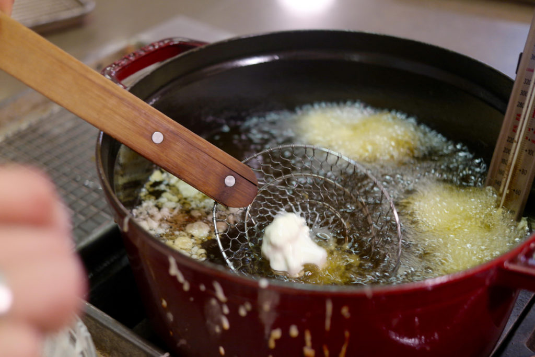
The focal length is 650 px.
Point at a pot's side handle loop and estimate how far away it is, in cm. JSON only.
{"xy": [148, 58], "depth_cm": 52.5}
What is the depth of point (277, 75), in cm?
59.0
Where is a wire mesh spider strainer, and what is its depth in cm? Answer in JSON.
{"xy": [315, 200], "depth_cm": 49.3}
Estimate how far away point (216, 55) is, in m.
0.552
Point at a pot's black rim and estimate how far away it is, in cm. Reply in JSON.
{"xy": [302, 287], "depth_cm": 34.4}
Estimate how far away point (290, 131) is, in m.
0.594
